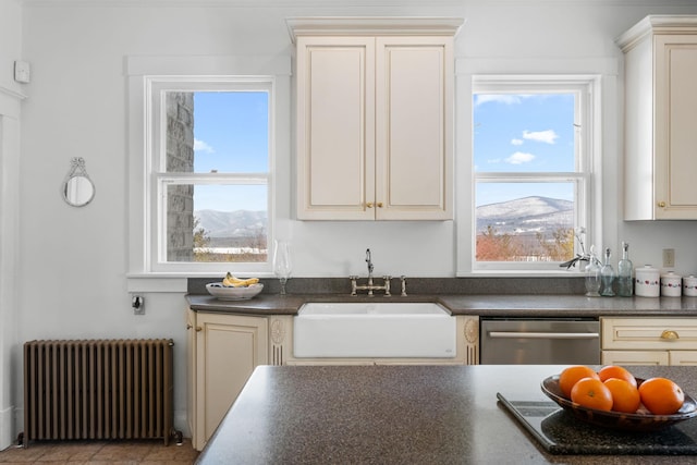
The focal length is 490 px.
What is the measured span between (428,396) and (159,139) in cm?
270

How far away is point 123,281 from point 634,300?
308 cm

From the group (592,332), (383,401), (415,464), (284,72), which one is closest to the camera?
(415,464)

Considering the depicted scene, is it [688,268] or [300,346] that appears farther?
[688,268]

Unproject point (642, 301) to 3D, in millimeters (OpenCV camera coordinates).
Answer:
(1649, 385, 2766)

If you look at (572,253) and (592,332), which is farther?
(572,253)

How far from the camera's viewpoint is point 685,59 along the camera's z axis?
9.07 ft

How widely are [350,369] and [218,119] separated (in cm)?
237

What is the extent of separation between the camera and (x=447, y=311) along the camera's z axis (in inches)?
103

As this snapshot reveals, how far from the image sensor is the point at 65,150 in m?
3.12

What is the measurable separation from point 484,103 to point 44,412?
3324mm

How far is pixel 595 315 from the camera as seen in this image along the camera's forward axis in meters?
2.46

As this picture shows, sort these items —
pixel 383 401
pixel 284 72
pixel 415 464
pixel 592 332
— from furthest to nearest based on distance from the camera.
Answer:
1. pixel 284 72
2. pixel 592 332
3. pixel 383 401
4. pixel 415 464

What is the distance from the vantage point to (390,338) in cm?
247

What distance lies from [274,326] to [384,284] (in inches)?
32.5

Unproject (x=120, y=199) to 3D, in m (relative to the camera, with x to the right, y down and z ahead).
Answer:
(-1.45, -0.21, 3.13)

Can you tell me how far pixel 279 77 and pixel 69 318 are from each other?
80.0 inches

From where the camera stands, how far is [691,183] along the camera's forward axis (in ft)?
9.12

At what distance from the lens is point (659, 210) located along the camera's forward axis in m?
2.79

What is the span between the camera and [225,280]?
9.40 feet

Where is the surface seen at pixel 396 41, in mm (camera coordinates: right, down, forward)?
(272, -1070, 2764)

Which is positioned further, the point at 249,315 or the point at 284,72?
the point at 284,72

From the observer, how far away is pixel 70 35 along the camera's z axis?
3.12 metres
